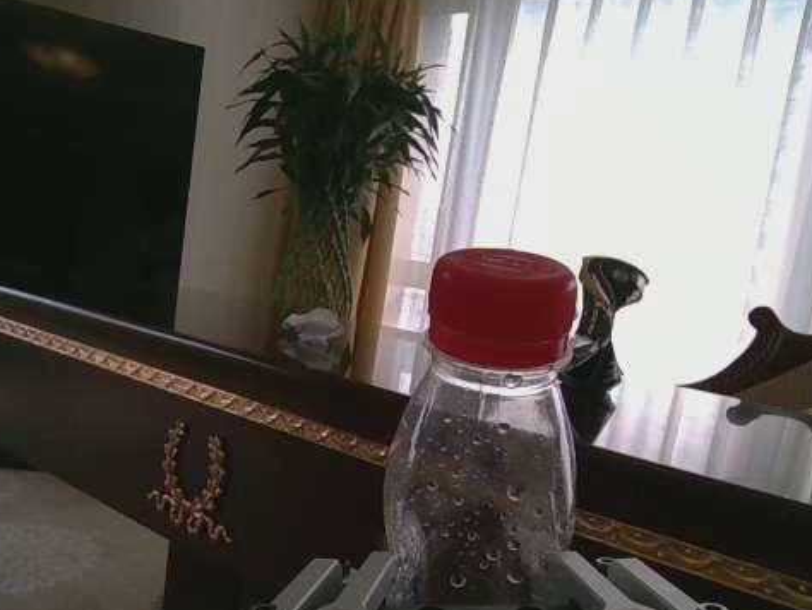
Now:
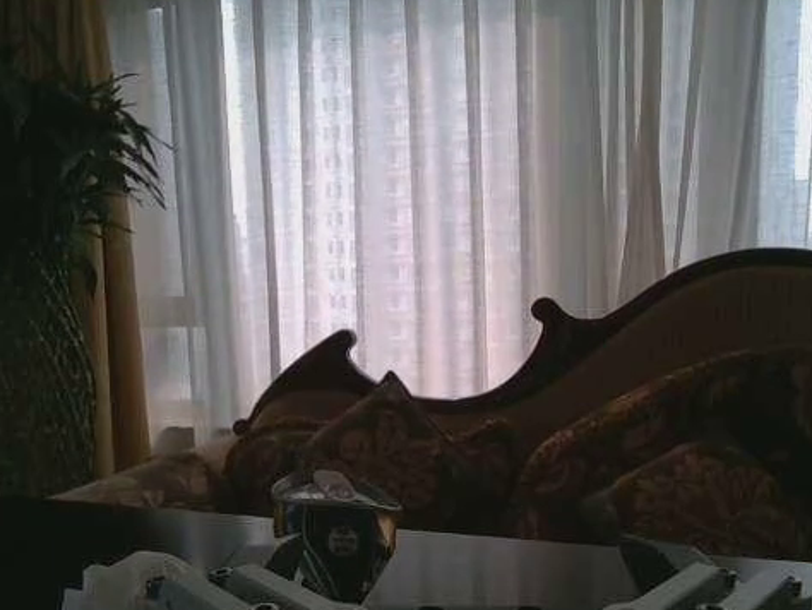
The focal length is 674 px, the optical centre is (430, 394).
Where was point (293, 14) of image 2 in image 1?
[582, 28]
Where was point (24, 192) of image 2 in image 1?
[338, 149]
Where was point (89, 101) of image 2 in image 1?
[400, 84]
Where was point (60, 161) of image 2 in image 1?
[370, 128]
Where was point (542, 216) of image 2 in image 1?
[780, 239]
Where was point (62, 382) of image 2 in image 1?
[327, 307]
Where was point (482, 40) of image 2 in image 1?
[757, 64]
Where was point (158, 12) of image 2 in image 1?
[465, 16]
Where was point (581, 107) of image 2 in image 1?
out of view
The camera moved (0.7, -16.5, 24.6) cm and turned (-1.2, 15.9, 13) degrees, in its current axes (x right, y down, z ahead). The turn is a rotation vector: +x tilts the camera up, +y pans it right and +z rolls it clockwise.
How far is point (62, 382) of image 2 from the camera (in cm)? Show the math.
Same point in image 1: (327, 307)
Lens distortion: small
Without the rotation = (327, 307) rotated by (1.2, -15.9, -13) degrees = (102, 334)
Disparity in y = 334 − 382 = -48 px
Pixels from centre = 334 − 394 = -60 px
Depth = (focal length × move down − pixels from centre × move ahead) ÷ disparity = (674 × (-16.5) − (-60) × 24.6) ÷ (-48) = (-11121 − (-1476)) ÷ (-48) = -9645 ÷ (-48) = 200.9 cm
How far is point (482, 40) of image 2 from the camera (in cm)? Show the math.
Same point in image 1: (757, 64)
Lens distortion: small
Without the rotation = (757, 64) rotated by (1.2, -15.9, -13) degrees = (476, 30)
Disparity in y = 30 − 40 = -10 px
Pixels from centre = 30 − 394 = -364 px
Depth = (focal length × move down − pixels from centre × move ahead) ÷ disparity = (674 × (-16.5) − (-364) × 24.6) ÷ (-10) = (-11121 − (-8954.4)) ÷ (-10) = -2166.6 ÷ (-10) = 216.7 cm
